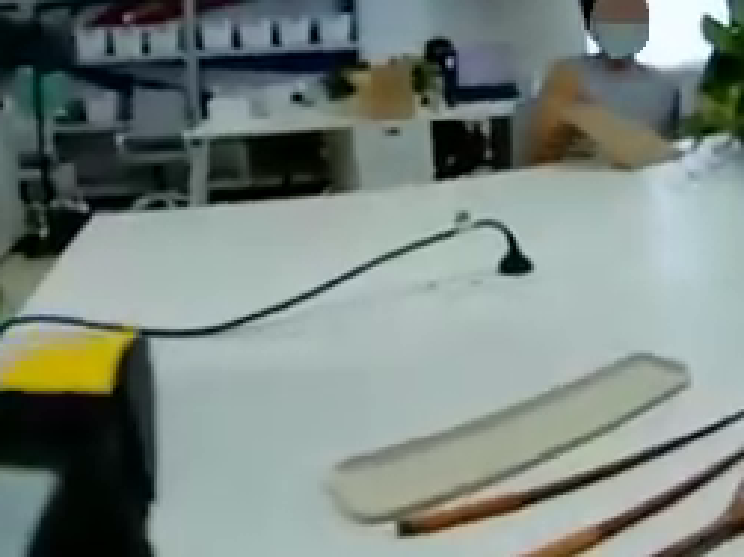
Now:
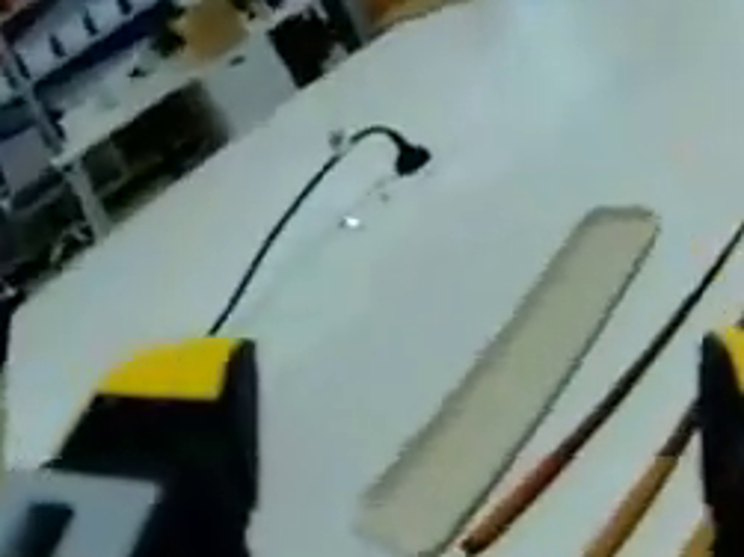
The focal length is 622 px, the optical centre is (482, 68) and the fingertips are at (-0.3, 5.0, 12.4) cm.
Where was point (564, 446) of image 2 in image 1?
[526, 494]
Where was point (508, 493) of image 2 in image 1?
[461, 506]
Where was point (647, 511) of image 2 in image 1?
out of view
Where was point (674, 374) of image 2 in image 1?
[636, 481]
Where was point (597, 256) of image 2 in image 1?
[625, 384]
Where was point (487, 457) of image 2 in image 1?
[460, 476]
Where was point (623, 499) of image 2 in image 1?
[546, 545]
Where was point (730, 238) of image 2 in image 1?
[738, 411]
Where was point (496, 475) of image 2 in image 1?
[458, 491]
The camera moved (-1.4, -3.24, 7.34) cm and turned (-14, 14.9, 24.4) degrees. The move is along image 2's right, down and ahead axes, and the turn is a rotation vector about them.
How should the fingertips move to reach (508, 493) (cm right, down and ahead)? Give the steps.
In image 1: (461, 506)
Lens distortion: large, but it mostly cancels out here
With the camera's turn undone = (461, 506) rotated by (14, -14.9, -24.4) degrees = (447, 320)
Shift in y = 320 - 493 = -173 px
Pixels from centre = 320 - 68 = 252 px
Depth = (focal length * move down - pixels from centre * move ahead) / shift = (622 * (-3.24) - 252 * 7.34) / (-173) = (-2015.28 - 1849.68) / (-173) = -3864.96 / (-173) = 22.3 cm
Right of the camera: about 1.1 cm
Down from the camera: about 18.4 cm
Offset = (right, down, depth) - fingertips = (1.1, 18.4, 22.3) - (-0.3, 5.0, 12.4) = (1.4, 13.4, 9.9) cm
Would closing now pinch that exact spot? no
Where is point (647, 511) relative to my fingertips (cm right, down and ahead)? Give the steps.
In image 1: out of view, so can't triangulate
Depth by eye: about 19.1 cm
Right of the camera: about 6.4 cm
Down from the camera: about 17.3 cm
Offset = (right, down, depth) - fingertips = (6.4, 17.3, 19.1) - (-0.3, 5.0, 12.4) = (6.7, 12.3, 6.7) cm
Would closing now pinch that exact spot? no
